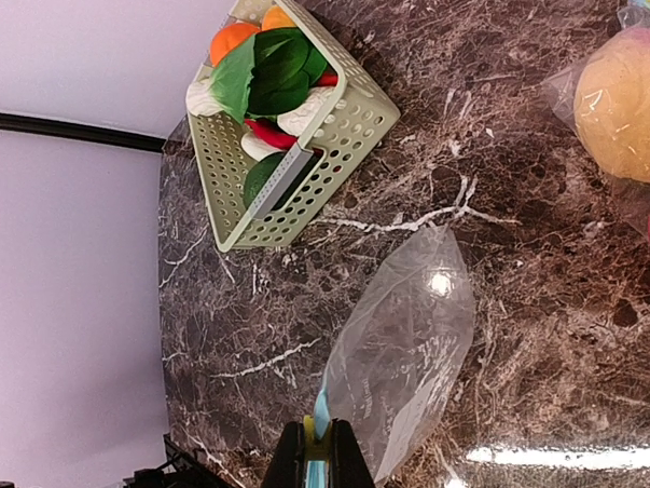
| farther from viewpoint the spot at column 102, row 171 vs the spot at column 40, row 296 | the spot at column 102, row 171 |
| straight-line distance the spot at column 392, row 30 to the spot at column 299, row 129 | 5.3 inches |
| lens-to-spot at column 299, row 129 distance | 13.1 inches |
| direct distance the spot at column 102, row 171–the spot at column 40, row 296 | 13.2 inches |
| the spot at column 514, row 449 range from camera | 8.1 inches |
